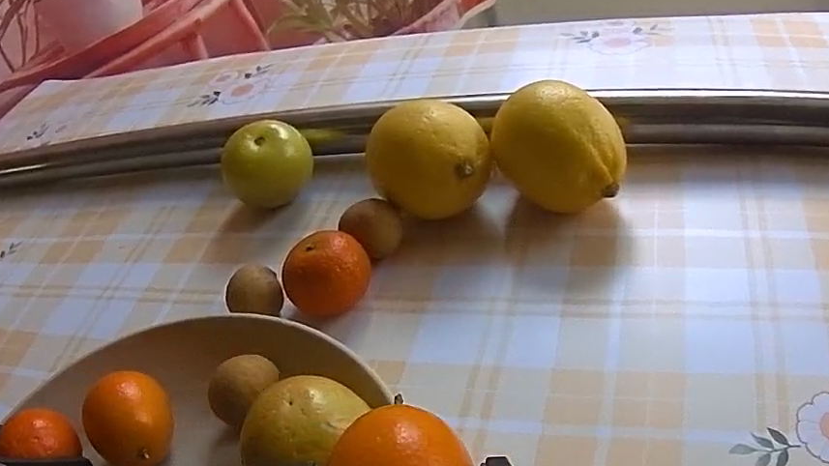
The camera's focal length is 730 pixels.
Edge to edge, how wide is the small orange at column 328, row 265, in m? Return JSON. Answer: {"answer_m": 0.037}
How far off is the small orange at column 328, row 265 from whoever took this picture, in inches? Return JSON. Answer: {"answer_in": 11.7}
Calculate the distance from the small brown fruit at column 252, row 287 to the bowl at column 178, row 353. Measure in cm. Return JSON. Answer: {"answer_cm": 4.4}
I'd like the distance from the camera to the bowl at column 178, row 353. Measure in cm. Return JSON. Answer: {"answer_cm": 29.0}
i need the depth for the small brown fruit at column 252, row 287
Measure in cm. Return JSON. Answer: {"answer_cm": 30.8}
